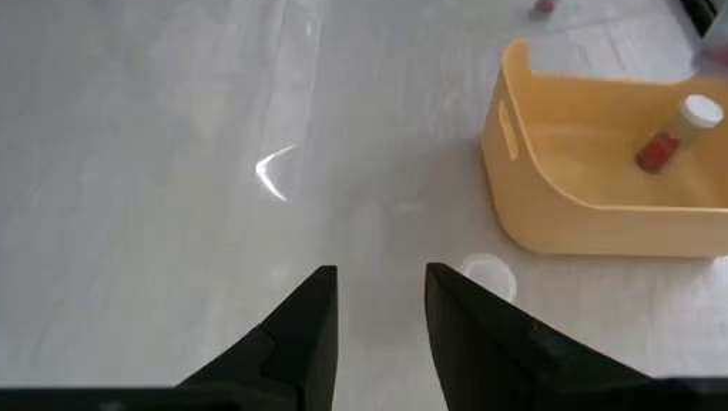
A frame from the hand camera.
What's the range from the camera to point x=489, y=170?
33.7 centimetres.
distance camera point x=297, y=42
41.3 centimetres.
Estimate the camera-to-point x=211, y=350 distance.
25.3 centimetres.
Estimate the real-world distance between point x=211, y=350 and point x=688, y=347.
28.9 centimetres.
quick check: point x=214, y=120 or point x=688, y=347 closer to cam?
Point x=688, y=347.
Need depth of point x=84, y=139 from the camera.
32.3 centimetres.
